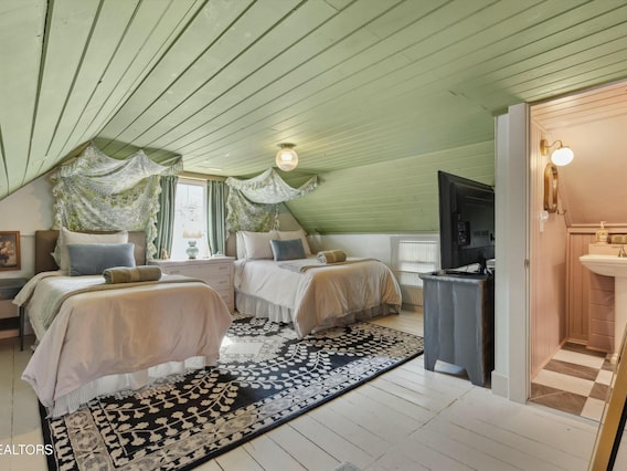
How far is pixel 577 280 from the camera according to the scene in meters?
3.26

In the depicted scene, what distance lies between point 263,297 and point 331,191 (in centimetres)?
182

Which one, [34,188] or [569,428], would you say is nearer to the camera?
[569,428]

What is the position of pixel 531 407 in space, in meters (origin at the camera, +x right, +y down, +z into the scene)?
(1.37, 1.08, 2.08)

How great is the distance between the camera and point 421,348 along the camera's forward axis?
10.0ft

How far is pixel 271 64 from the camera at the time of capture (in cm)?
161

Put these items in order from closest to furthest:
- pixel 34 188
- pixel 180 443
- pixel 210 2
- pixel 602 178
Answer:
pixel 210 2 → pixel 180 443 → pixel 602 178 → pixel 34 188

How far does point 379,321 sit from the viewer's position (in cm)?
402

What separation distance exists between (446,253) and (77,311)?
8.02 ft

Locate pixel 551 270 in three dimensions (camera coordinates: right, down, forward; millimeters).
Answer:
(2002, 293, 2789)

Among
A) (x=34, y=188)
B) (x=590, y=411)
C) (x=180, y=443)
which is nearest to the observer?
(x=180, y=443)

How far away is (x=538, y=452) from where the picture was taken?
1.65 meters

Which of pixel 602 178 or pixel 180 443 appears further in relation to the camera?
pixel 602 178

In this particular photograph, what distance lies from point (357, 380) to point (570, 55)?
226 cm

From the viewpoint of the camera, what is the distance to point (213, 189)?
4849 mm

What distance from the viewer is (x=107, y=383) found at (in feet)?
7.25

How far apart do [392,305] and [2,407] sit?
385 centimetres

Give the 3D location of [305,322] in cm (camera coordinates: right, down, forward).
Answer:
(-9, 88, 332)

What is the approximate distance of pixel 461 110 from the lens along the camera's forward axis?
90.6 inches

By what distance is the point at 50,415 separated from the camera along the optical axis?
74.6 inches

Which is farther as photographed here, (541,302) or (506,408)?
(541,302)

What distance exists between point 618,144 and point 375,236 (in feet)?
9.64

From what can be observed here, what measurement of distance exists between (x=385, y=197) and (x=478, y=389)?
2615 millimetres
